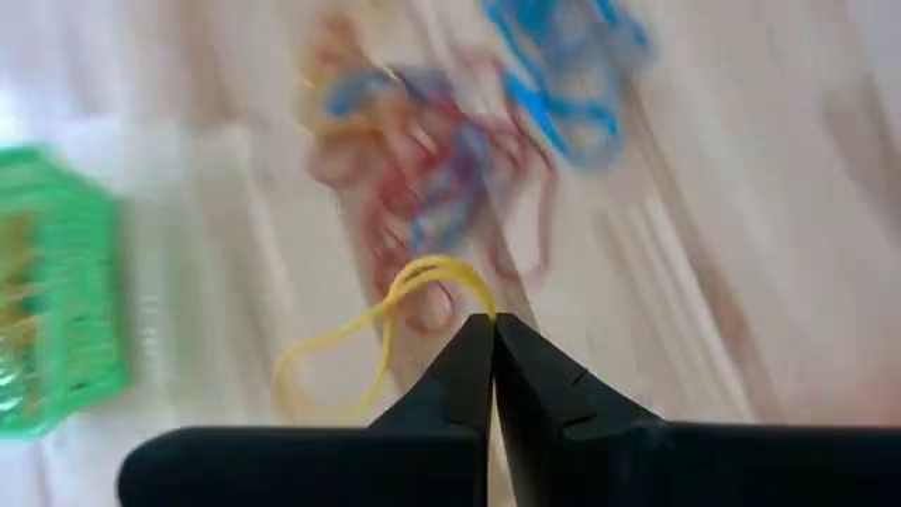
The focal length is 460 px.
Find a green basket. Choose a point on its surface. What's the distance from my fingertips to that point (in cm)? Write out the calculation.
Where the fingertips would meet: at (495, 336), depth ≈ 11.0 cm
Green basket: at (61, 347), depth ≈ 23.0 cm
Forward = object depth − fingertip depth = 23.0 − 11.0 = 12.0 cm
Right of the fingertips ≈ -21.0 cm
Down from the fingertips ≈ 2.7 cm
Total distance = √(forward² + right² + down²) = √(12.0² + (-21.0)² + 2.7²) = 24.3 cm
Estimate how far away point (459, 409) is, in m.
0.062
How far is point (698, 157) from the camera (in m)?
0.251
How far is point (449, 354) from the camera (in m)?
0.082
